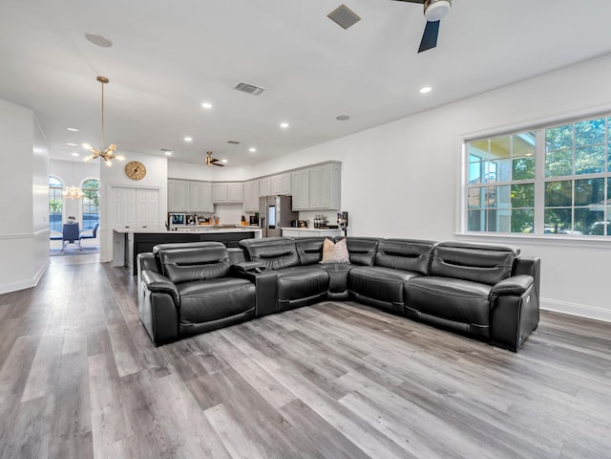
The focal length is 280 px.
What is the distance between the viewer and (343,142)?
6.52 meters

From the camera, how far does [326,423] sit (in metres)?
1.68

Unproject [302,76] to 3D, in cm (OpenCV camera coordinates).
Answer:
(-4, -204, 374)

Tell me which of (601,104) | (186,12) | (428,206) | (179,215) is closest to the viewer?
(186,12)

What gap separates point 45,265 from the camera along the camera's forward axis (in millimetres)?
6320

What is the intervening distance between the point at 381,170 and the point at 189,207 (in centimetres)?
653

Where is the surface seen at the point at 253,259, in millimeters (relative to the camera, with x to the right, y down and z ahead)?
(-741, 428, 4008)

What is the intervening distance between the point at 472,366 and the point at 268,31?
362 cm

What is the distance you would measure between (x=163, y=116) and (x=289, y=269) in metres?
3.73

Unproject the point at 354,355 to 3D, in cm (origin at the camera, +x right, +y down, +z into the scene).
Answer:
(44, 112, 252)

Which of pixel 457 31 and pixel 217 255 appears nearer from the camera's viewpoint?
pixel 457 31

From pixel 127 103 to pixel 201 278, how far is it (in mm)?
3362

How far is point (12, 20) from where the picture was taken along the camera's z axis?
2686mm

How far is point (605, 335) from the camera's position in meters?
2.95

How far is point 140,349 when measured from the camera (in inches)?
103

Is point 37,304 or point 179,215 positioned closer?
point 37,304

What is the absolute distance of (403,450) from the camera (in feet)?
4.86

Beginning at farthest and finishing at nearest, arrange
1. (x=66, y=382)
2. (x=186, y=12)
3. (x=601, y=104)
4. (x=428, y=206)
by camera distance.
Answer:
(x=428, y=206) > (x=601, y=104) > (x=186, y=12) > (x=66, y=382)

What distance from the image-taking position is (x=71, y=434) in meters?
1.58

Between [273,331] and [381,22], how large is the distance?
3.29 metres

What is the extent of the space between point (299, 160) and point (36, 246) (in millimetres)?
5909

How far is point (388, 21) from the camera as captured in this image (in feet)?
8.83
